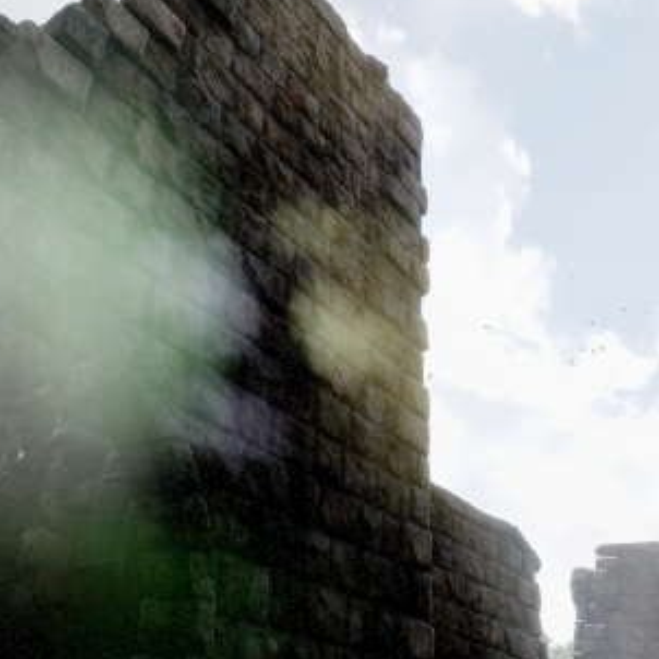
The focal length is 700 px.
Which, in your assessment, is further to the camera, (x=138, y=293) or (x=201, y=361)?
(x=201, y=361)

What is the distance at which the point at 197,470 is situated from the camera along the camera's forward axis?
4778 millimetres

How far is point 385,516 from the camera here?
22.2ft

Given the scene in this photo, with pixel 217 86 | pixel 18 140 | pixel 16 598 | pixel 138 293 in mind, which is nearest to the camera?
pixel 18 140

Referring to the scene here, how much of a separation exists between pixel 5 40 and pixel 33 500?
7.18 meters

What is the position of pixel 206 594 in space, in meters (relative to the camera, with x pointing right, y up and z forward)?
(-0.83, -1.75, 4.61)

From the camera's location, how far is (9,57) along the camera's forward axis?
14.2ft

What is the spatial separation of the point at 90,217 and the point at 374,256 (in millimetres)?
3912

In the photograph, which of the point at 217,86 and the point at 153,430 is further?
the point at 217,86

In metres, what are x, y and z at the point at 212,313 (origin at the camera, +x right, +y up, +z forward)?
(-0.93, 0.14, 5.41)

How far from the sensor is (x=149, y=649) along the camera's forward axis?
14.4 ft

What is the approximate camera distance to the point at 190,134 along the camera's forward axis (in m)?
5.72

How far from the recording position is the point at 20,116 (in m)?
4.32

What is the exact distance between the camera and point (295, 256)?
6.58m

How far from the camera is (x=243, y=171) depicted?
244 inches

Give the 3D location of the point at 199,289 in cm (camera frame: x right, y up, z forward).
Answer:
(-102, 32, 535)

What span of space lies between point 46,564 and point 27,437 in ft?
17.0

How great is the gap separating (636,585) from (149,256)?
22693 millimetres

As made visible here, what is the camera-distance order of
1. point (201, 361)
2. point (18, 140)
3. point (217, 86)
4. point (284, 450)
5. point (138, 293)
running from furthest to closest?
point (217, 86) → point (284, 450) → point (201, 361) → point (138, 293) → point (18, 140)

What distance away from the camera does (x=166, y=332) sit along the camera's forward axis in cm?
494

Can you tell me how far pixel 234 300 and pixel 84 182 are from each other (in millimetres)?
1568

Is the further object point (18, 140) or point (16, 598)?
point (16, 598)

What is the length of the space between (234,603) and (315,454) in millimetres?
1552
